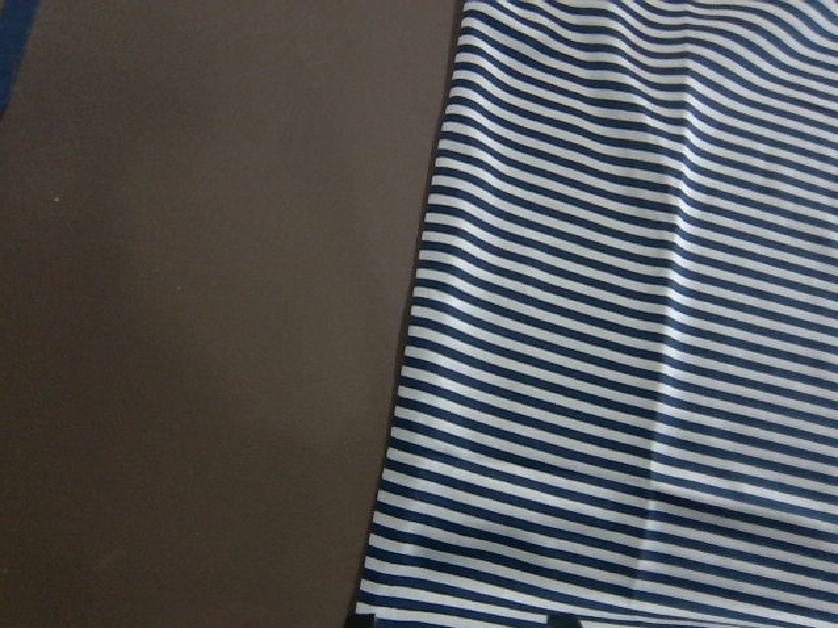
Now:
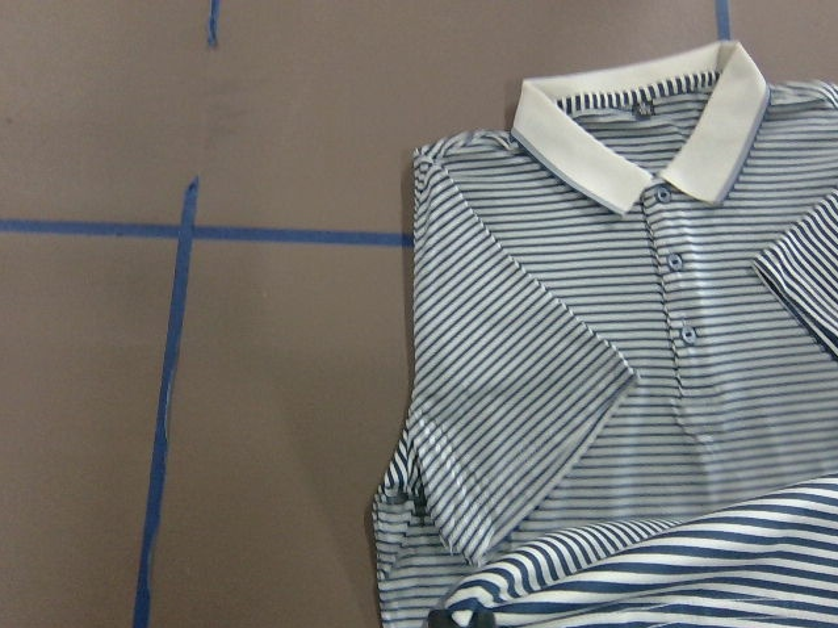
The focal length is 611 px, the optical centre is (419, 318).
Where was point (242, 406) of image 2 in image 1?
out of view
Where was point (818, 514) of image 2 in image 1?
out of view
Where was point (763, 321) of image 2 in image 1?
out of view
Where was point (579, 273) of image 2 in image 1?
out of view
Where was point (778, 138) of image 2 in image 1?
out of view
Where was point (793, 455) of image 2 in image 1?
out of view
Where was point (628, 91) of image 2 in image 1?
out of view
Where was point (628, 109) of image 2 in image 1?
out of view
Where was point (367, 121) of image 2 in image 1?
out of view
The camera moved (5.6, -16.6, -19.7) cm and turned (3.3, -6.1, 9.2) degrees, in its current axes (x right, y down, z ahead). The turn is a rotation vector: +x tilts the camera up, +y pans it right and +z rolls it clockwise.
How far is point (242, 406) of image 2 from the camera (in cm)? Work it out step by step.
Same point in image 1: out of view, so can't triangulate
Estimated depth ≈ 41.4 cm
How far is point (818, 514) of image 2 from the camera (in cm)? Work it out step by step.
Same point in image 1: out of view, so can't triangulate
Estimated depth ≈ 24.8 cm
